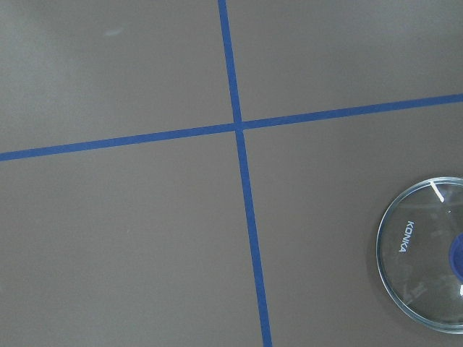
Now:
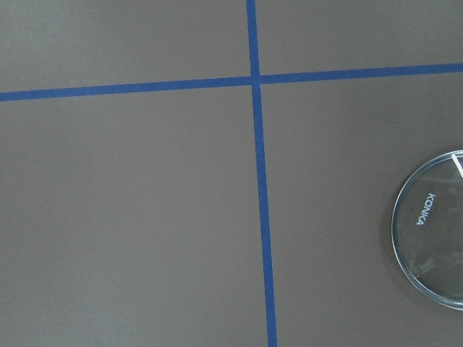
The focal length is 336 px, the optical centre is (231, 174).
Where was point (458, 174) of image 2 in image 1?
[436, 200]
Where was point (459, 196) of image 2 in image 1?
[439, 221]
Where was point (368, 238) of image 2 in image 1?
[356, 267]
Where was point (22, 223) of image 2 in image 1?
[25, 274]
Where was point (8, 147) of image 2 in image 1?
[11, 202]
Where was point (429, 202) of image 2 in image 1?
[409, 229]
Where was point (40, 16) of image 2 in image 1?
[39, 82]
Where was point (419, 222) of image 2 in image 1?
[402, 249]
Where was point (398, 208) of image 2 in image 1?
[380, 237]
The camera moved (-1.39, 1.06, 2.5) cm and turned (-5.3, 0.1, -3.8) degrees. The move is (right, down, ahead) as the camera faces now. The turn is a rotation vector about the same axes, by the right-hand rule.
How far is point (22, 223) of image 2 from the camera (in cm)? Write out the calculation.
In image 1: (25, 274)
Lens distortion: small
Corrected for the turn = (25, 274) rotated by (5.3, -0.1, 3.8) degrees = (23, 228)
Shift in y = 228 - 223 = 5 px, too small to triangulate
Depth by eye ≈ 38.1 cm
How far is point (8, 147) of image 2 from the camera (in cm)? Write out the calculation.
In image 1: (11, 202)
Lens distortion: small
Corrected for the turn = (11, 202) rotated by (5.3, -0.1, 3.8) degrees = (10, 156)
Shift in y = 156 - 147 = 9 px, too small to triangulate
Depth by eye ≈ 38.2 cm
